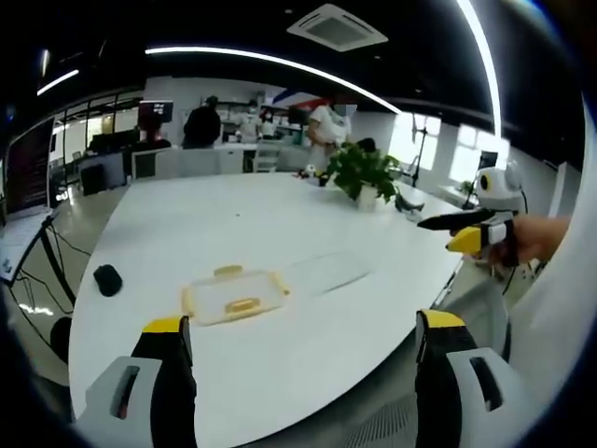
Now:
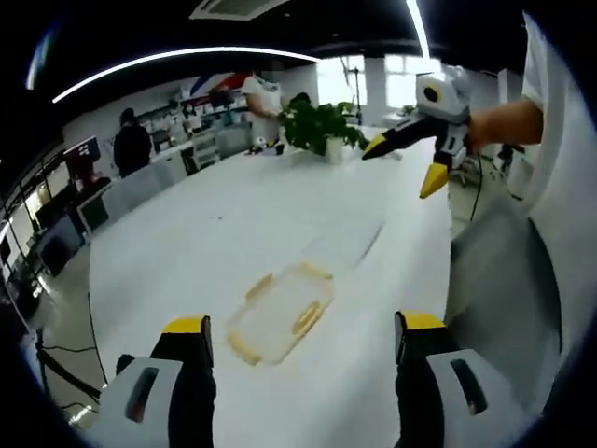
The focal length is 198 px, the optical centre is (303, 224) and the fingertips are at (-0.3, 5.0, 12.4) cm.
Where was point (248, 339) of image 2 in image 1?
[194, 299]
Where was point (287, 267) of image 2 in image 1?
[261, 270]
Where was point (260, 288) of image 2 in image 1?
[227, 272]
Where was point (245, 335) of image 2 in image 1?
[194, 296]
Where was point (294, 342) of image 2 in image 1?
[226, 319]
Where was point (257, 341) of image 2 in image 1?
[199, 304]
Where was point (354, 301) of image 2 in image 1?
[294, 318]
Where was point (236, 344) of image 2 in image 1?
[185, 298]
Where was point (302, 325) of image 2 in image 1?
[236, 309]
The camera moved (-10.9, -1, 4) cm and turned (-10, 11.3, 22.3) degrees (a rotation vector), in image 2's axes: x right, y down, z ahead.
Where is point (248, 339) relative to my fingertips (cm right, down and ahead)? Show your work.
Match in image 1: (194, 299)
Lens distortion: too large to triangulate
Estimated depth: about 25.4 cm
Right of the camera: about -8.2 cm
Down from the camera: about 17.3 cm
From the fingertips = (right, down, depth) - fingertips = (-8.2, 17.3, 25.4) - (-0.3, 5.0, 12.4) = (-7.9, 12.3, 13.0) cm
Between the fingers? no
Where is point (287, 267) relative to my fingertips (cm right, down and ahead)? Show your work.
Match in image 1: (261, 270)
Lens distortion: small
Without the rotation = (261, 270) rotated by (10, -11.3, -22.3) degrees = (236, 257)
Disparity in x = 236 - 287 = -51 px
Pixels from centre = 236 - 303 = -67 px
Depth = (focal length * move right - pixels from centre * move ahead) / disparity = (198 * (-10.9) - (-67) * 4) / (-51) = (-2158.2 - (-268)) / (-51) = -1890.2 / (-51) = 37.1 cm
Right of the camera = (x - centre x) * depth / focal length = (287 - 303) * 37.1 / 198 = -3.0 cm
Down from the camera = (y - centre y) * depth / focal length = (267 - 224) * 37.1 / 198 = 8.1 cm
From the fingertips = (right, down, depth) - fingertips = (-3.0, 8.1, 37.1) - (-0.3, 5.0, 12.4) = (-2.7, 3.1, 24.7) cm
Between the fingers? no
